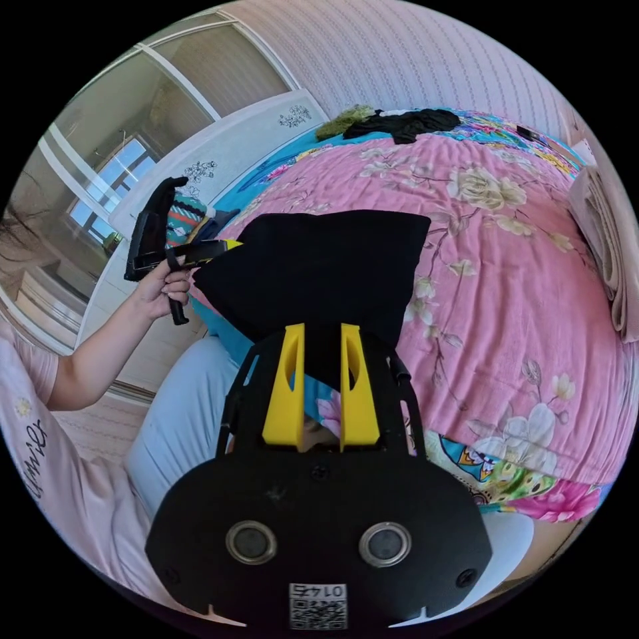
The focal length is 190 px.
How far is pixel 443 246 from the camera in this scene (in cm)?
17.9

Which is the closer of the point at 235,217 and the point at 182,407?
the point at 182,407

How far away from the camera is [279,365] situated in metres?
0.086

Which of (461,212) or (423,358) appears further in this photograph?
(461,212)

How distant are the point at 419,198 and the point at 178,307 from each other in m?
0.416

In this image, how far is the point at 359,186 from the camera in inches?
11.88

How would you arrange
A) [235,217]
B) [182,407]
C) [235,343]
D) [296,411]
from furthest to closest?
1. [235,217]
2. [235,343]
3. [182,407]
4. [296,411]

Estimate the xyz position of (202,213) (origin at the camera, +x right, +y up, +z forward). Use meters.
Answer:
(-0.369, 0.346, 0.448)

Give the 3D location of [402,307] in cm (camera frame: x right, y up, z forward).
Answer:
(7.5, 1.7, 16.1)

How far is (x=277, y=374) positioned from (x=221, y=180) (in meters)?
1.148

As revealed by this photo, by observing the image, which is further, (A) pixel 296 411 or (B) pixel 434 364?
(B) pixel 434 364

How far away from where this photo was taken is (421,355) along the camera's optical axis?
145 millimetres

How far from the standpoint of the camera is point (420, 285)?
0.563 ft

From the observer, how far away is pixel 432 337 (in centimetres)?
14.7

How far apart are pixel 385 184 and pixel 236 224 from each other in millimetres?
409

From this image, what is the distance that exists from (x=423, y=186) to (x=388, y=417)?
367 mm

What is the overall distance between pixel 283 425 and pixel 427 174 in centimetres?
44.0

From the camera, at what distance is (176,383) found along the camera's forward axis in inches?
9.52

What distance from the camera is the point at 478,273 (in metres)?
0.148

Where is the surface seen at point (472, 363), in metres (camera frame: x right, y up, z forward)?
(0.126, -0.031, 0.122)

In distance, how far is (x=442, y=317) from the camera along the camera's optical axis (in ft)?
0.490

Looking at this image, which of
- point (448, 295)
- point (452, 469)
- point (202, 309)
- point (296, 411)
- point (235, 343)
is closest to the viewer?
point (296, 411)
